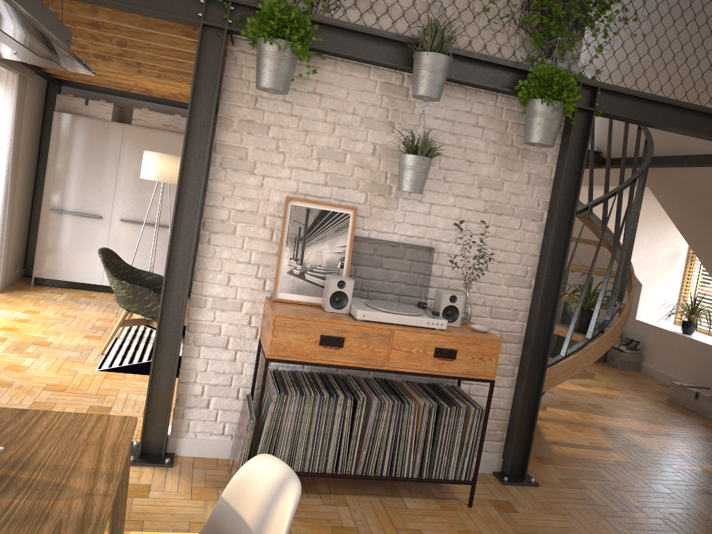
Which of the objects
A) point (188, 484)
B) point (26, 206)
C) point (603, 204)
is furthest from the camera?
point (26, 206)

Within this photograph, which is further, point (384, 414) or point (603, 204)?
point (603, 204)

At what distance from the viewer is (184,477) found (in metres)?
3.23

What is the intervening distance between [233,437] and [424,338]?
1262mm

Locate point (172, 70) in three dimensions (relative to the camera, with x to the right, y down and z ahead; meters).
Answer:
(-1.58, -1.46, 5.30)

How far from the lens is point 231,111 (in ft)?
11.0

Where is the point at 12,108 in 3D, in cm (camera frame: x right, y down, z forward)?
(-338, -131, 607)

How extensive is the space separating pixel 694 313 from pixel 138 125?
22.9ft

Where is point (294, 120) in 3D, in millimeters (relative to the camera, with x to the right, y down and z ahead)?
(-343, -670, 3433)

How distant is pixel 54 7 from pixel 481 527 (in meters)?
3.73

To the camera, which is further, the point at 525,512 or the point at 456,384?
the point at 456,384

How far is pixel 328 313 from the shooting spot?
3.26 m

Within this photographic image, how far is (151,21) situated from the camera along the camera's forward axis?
3.68 metres

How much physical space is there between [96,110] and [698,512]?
6.84 m

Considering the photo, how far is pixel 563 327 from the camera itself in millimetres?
4641

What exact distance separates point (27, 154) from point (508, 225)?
18.6 ft

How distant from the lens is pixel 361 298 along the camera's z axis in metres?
3.56

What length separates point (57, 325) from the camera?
565 centimetres

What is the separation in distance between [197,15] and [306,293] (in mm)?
1581

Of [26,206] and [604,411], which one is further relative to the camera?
[26,206]

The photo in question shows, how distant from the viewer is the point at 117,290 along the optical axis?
4.98 m

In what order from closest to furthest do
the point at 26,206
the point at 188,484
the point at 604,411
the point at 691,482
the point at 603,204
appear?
the point at 188,484
the point at 691,482
the point at 603,204
the point at 604,411
the point at 26,206

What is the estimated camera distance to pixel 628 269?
460cm
